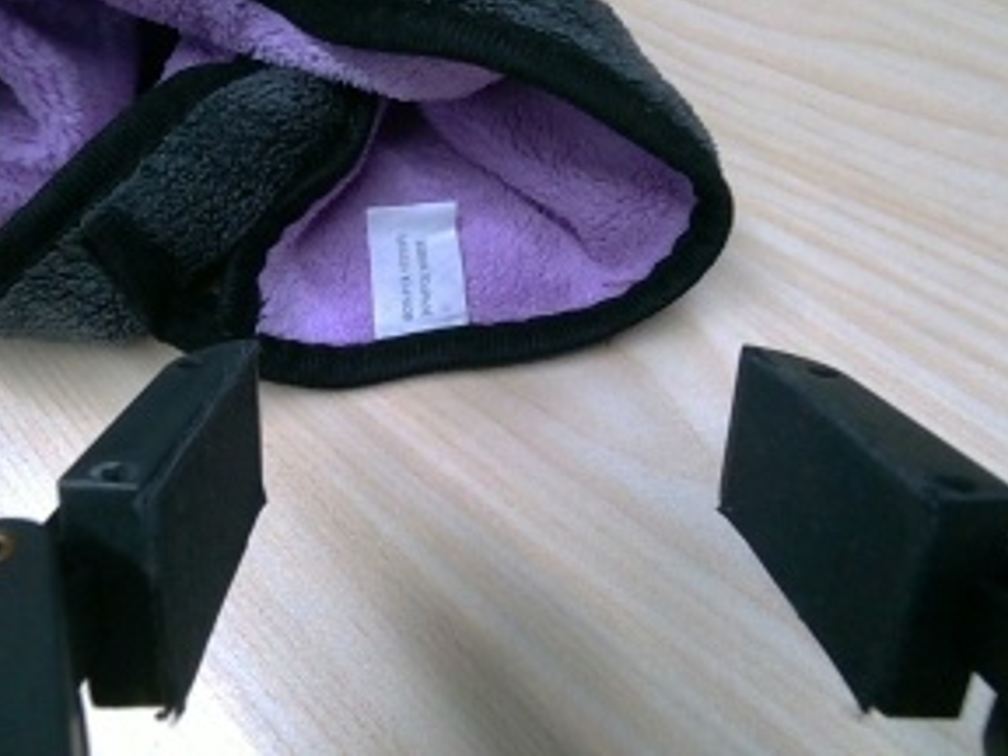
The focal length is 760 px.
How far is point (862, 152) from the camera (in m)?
0.184
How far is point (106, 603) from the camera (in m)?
0.068
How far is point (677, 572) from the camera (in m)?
0.137
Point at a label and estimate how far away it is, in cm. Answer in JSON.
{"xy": [418, 274], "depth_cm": 16.6}
